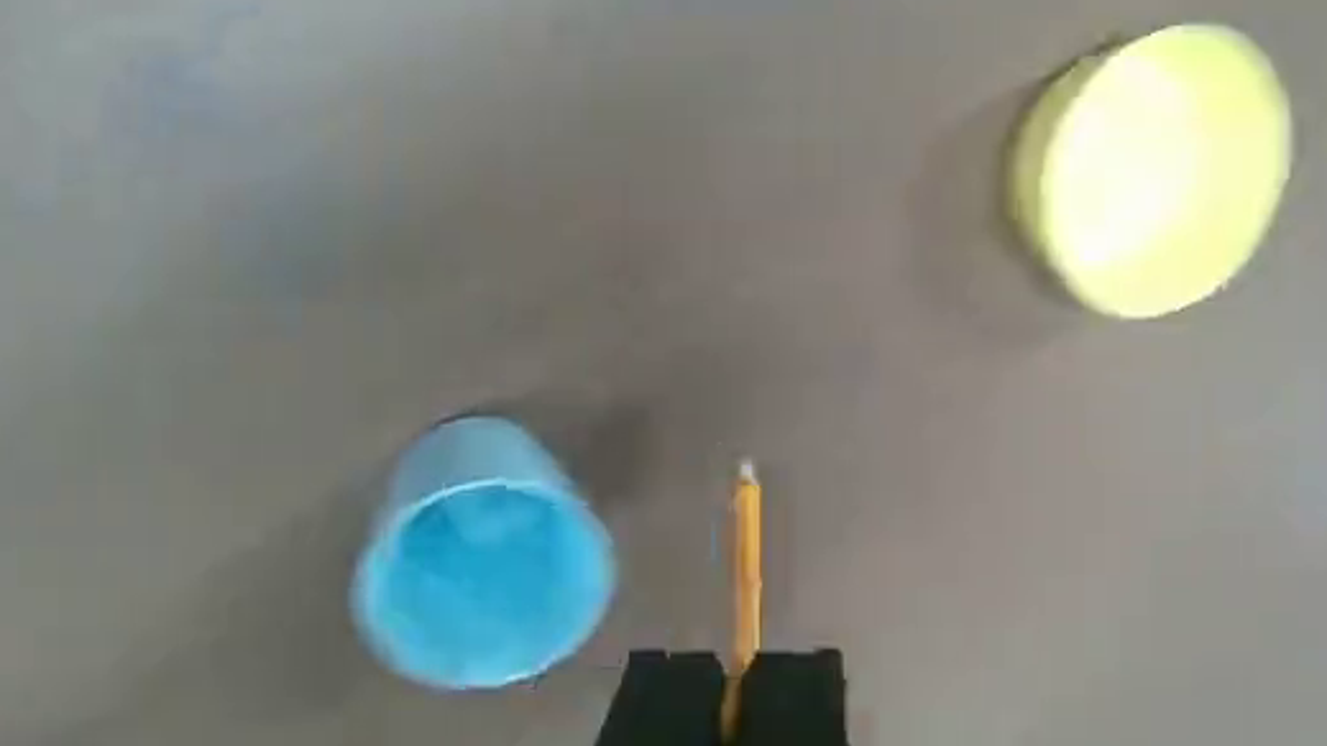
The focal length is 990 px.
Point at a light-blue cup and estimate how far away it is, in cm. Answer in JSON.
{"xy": [489, 563], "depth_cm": 38.6}
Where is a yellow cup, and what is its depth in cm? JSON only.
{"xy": [1154, 152], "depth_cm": 44.9}
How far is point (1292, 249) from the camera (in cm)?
50.5
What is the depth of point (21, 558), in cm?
34.0
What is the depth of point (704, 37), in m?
0.365
